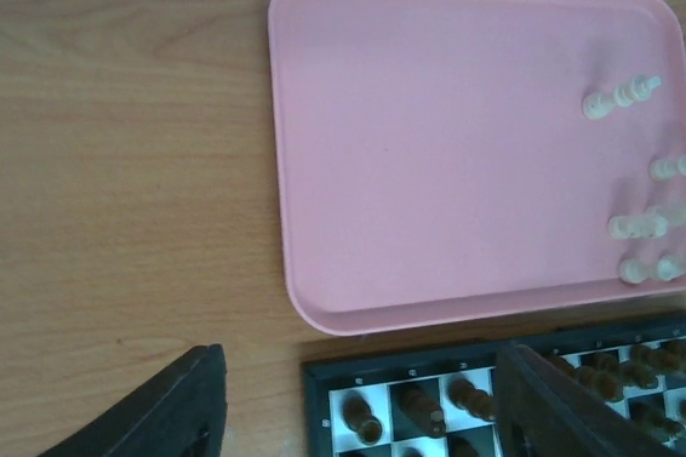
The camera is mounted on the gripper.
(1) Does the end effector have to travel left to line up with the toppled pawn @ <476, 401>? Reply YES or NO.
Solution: NO
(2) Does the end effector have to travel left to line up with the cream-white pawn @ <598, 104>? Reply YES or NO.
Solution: NO
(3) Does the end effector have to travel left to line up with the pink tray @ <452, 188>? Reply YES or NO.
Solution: NO
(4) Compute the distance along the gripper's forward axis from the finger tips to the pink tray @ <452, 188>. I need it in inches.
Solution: Still 8 inches.
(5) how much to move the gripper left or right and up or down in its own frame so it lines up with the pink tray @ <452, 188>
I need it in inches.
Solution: Go 2 inches to the right and 2 inches down.
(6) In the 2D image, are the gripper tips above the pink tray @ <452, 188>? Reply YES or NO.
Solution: NO.
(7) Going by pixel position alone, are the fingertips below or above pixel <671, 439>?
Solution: The fingertips appear above pixel <671, 439> in the image.
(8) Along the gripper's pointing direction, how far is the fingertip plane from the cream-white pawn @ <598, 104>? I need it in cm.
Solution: Approximately 25 centimetres.
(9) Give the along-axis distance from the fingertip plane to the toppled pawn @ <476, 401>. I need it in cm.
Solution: 11 centimetres along the approach axis.
